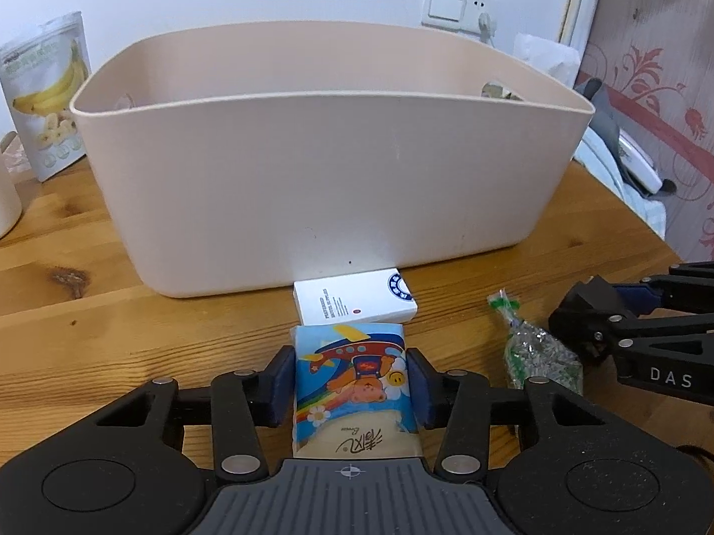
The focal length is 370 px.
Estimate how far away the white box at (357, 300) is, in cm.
19.8
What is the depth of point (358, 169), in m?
0.152
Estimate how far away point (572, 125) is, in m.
0.170
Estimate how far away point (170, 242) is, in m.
0.156
